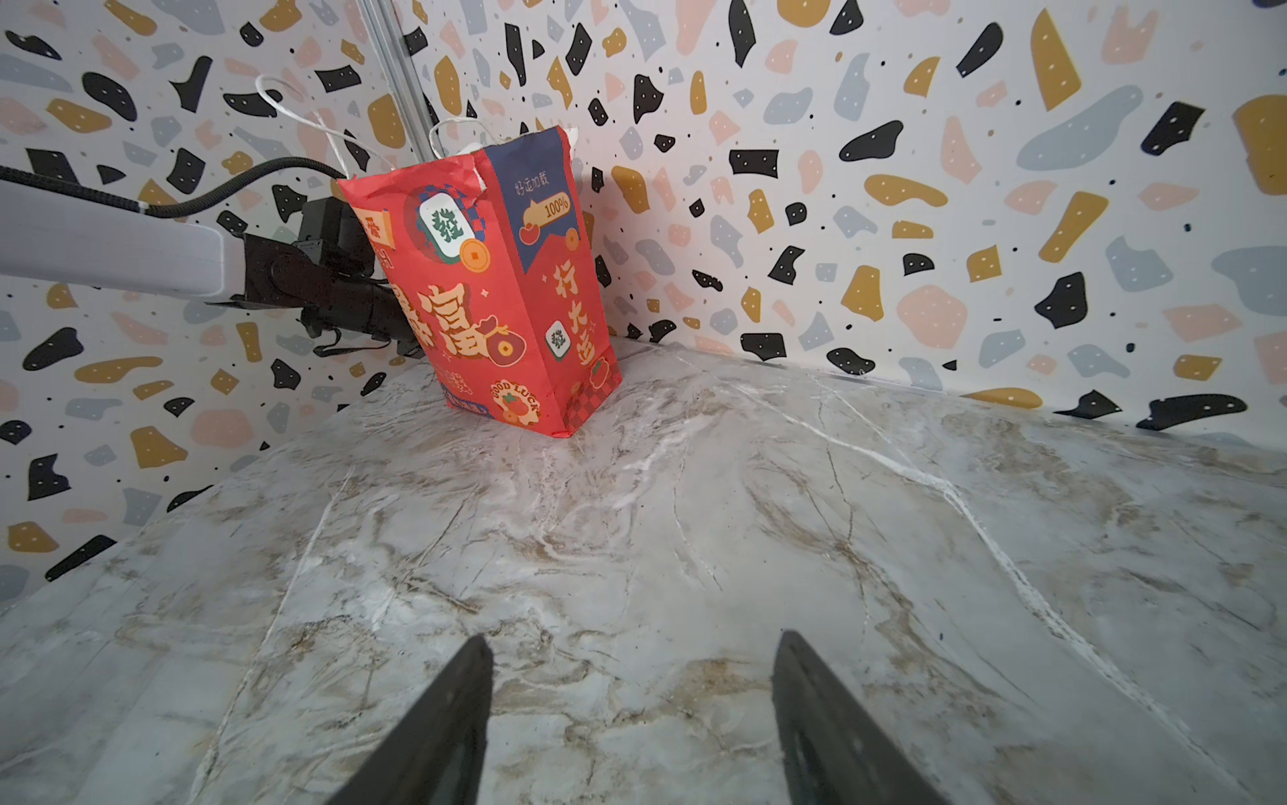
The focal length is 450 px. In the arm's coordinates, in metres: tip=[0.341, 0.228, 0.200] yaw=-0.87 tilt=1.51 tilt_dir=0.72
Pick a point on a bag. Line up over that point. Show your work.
Bag: pixel (488, 292)
Going straight down, the gripper lands: below the image
Gap right in the image ≈ -0.131 m
Gap up in the image ≈ 0.335 m
Image right, in the arm's axes = (cos(yaw), sin(yaw)) = (cos(-0.87), sin(-0.87)) = (0.645, -0.764)
Image up, in the arm's axes = (-sin(yaw), cos(yaw)) = (0.764, 0.645)
Move = gap right × image right + gap up × image up = -0.131 × (0.645, -0.764) + 0.335 × (0.764, 0.645) = (0.171, 0.316) m
New position = tip + move = (0.341, 0.228) + (0.171, 0.316) = (0.512, 0.544) m
Length of the move = √(0.171² + 0.316²) = 0.359 m
Lined up to begin with (within 0.02 m)? 0.359 ≥ 0.02, so no
